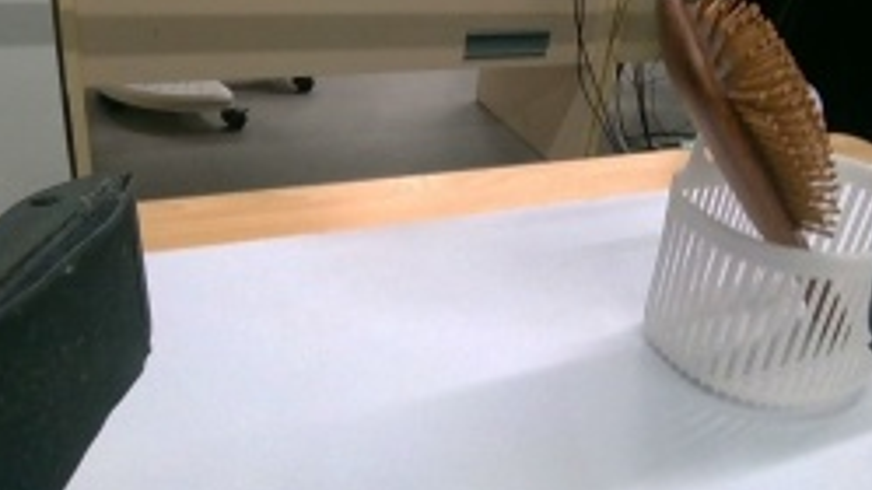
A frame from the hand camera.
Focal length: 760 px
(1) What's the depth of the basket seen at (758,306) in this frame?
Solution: ~34.1 centimeters
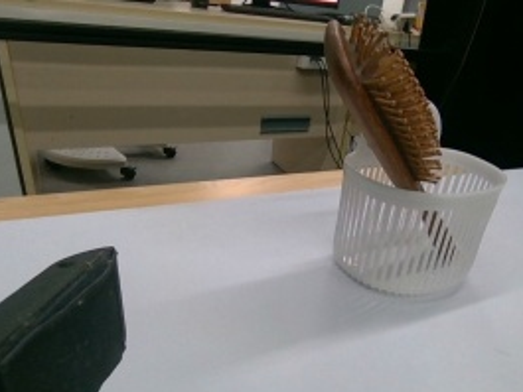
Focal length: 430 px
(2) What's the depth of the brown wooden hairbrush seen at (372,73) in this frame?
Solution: ~24.6 centimeters
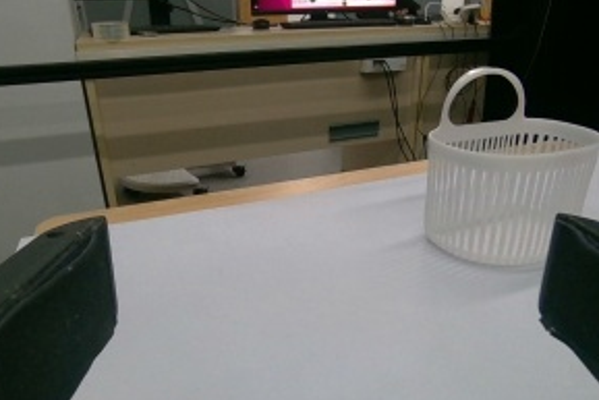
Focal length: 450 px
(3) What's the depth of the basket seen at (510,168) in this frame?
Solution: ~31.3 centimeters
